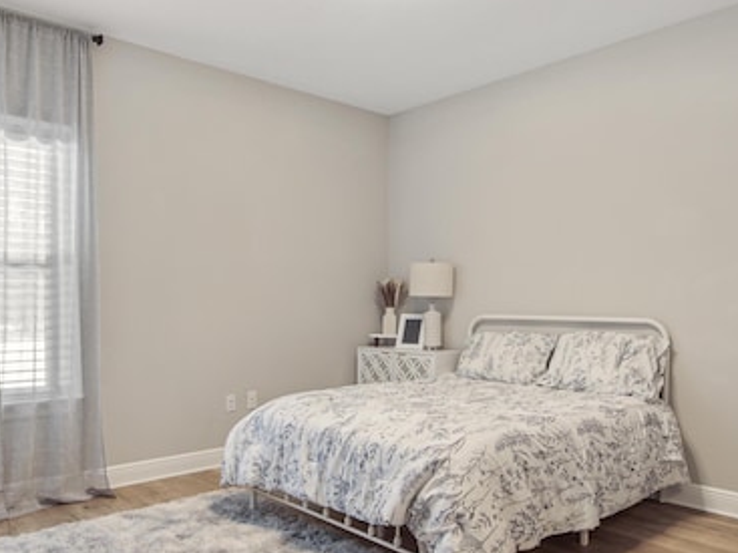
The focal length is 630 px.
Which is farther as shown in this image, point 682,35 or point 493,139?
point 493,139

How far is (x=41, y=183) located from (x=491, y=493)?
107 inches

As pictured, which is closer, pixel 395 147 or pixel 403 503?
pixel 403 503

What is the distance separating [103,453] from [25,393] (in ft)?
1.81

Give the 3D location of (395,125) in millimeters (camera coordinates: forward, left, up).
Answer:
(5165, -199, 1227)

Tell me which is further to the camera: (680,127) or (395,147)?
(395,147)

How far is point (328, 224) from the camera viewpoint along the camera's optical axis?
187 inches

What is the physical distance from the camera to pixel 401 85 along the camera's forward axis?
176 inches

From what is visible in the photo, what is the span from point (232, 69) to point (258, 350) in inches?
74.7

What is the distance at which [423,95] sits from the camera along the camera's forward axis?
4703mm

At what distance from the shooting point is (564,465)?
2578mm

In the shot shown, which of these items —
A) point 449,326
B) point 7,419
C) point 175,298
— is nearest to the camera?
point 7,419

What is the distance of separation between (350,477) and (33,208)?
2.20 meters

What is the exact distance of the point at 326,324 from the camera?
15.5 ft

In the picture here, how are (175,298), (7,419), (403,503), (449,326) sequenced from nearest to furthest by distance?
(403,503) → (7,419) → (175,298) → (449,326)

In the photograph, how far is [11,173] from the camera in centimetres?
315

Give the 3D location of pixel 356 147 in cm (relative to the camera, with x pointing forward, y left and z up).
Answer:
(497, 11, 101)

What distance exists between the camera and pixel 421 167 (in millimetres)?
4930

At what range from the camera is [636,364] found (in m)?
3.46

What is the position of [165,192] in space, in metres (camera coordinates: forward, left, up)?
(3.81, 1.26, 0.52)

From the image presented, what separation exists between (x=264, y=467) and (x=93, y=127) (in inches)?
83.4

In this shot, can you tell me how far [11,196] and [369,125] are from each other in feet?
9.16

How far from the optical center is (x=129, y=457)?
3.60 m
